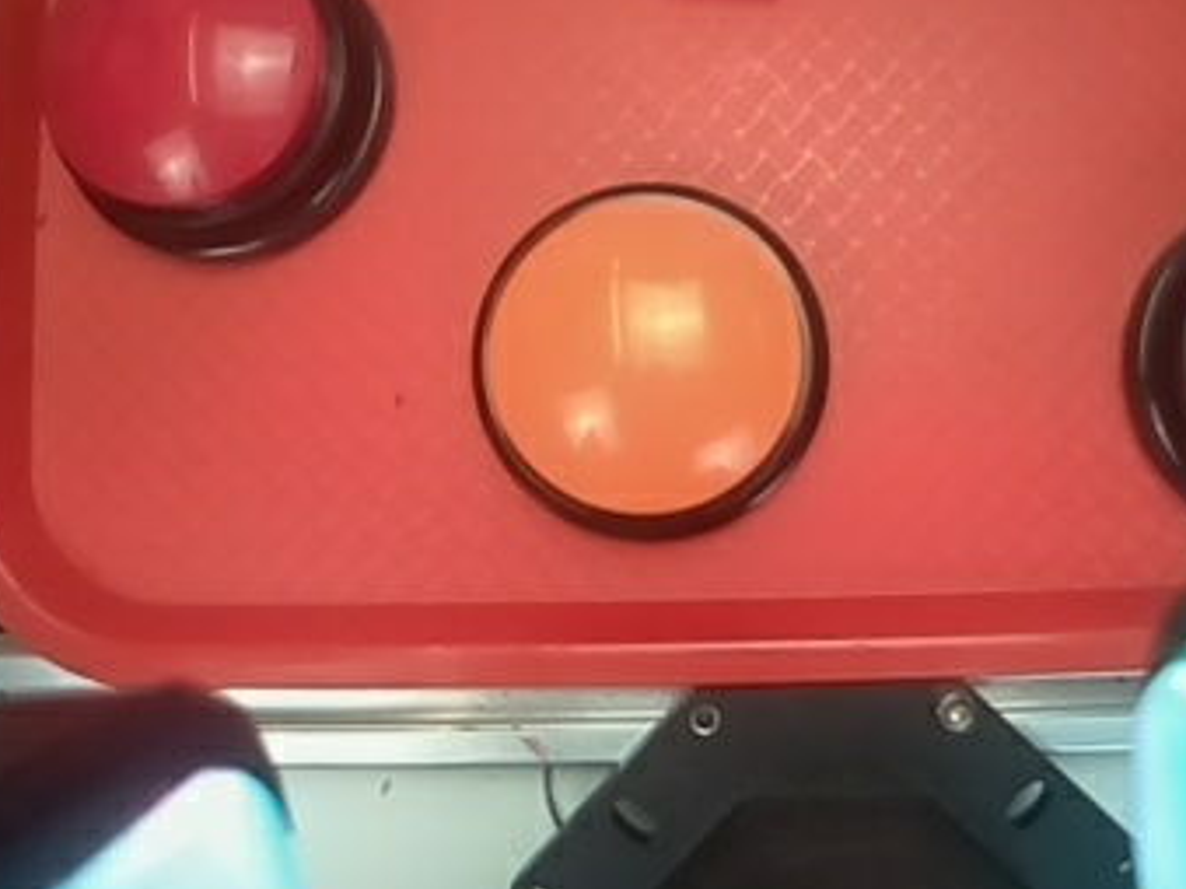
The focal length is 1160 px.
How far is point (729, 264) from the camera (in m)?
0.256
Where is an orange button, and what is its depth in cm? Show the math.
Pixel: (652, 334)
Edge pixels: (528, 482), (770, 240)
Size in the image = sqrt((770 - 528)^2 + (482 - 240)^2) = 342 px
Actual size: about 7.6 cm
Distance = focal length * actual size / size in the image = 1160 * 7.6 / 342 = 25.8 cm
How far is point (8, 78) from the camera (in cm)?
28.5
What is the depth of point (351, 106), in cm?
27.7
